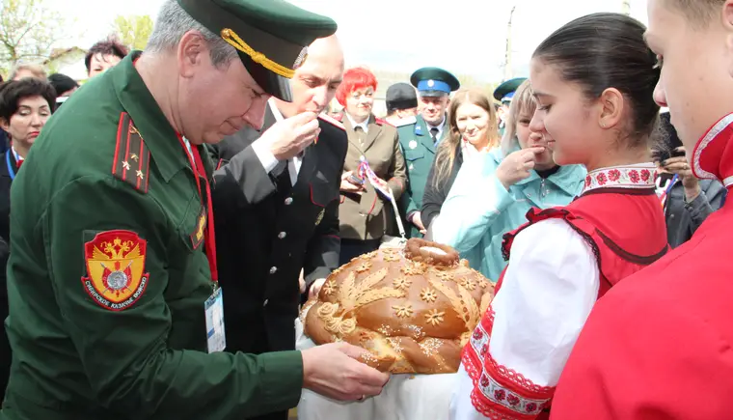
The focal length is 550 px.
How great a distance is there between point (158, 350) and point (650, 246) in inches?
51.2

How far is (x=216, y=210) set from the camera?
2.18 meters

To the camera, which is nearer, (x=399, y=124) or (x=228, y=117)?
(x=228, y=117)

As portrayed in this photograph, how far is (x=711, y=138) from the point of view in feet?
2.59

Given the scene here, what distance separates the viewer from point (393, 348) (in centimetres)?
194

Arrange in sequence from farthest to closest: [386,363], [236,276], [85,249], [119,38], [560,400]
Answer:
[119,38] → [236,276] → [386,363] → [85,249] → [560,400]

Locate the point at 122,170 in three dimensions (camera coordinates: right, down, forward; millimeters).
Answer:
(-562, -91, 1262)

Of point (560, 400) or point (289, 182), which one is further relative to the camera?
point (289, 182)

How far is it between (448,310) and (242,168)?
3.14 feet

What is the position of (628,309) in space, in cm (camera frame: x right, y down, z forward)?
(35, 13, 73)

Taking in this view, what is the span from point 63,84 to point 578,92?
5.89 m

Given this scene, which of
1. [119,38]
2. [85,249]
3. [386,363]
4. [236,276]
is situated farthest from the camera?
[119,38]

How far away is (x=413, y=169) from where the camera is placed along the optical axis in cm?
570

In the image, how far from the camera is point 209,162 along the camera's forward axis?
1.98m

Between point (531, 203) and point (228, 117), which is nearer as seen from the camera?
point (228, 117)

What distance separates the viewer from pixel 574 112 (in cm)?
148

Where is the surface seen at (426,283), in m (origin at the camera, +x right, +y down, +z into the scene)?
(0.23, 0.28, 2.08)

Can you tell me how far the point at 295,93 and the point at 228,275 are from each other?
2.84ft

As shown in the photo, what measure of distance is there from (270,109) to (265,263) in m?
0.70

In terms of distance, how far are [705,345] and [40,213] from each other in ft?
4.38

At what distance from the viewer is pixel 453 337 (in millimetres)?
2008

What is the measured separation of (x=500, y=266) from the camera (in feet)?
9.04

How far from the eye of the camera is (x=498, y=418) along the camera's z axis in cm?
144
